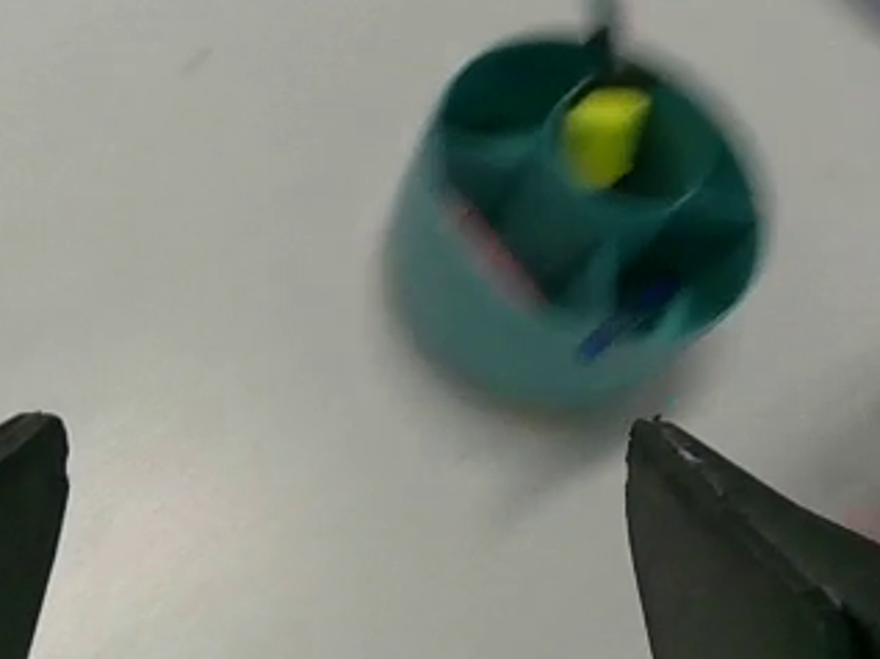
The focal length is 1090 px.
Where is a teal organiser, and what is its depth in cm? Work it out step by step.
Location: (516, 258)
Edge pixels: (416, 158), (737, 301)
Size in the image = √((737 − 416)² + (301 − 158)²) = 351 px
Real size ≈ 14.3 cm
Distance = focal length × real size ÷ size in the image = 1090 × 14.3 ÷ 351 = 44.4 cm
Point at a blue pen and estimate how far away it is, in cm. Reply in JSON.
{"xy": [643, 305], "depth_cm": 46.6}
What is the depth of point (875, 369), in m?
0.560
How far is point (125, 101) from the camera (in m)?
0.522
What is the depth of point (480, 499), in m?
0.475
